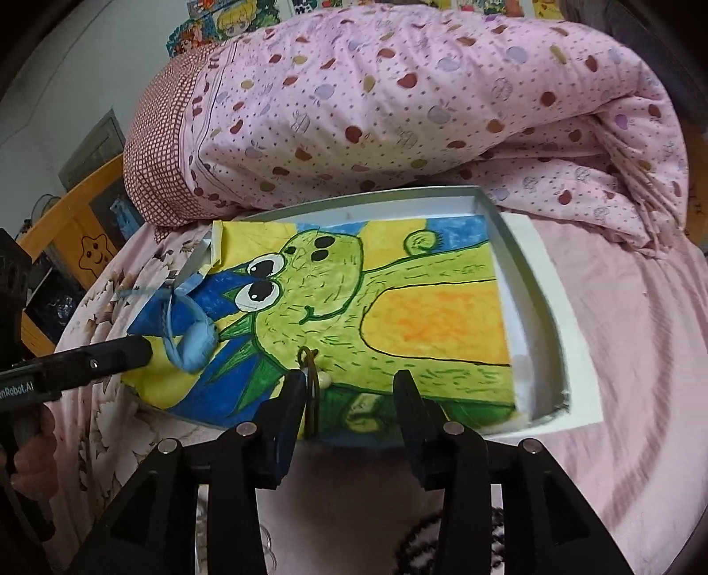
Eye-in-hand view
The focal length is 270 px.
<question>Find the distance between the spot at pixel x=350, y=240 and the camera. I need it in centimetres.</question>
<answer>28.8 cm.</answer>
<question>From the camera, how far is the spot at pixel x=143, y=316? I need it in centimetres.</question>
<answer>22.5 cm.</answer>
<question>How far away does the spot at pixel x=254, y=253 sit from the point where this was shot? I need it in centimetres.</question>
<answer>31.8 cm.</answer>
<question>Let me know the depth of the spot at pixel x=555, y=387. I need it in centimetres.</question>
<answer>12.5 cm.</answer>
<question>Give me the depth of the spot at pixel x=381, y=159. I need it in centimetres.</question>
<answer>25.0 cm.</answer>
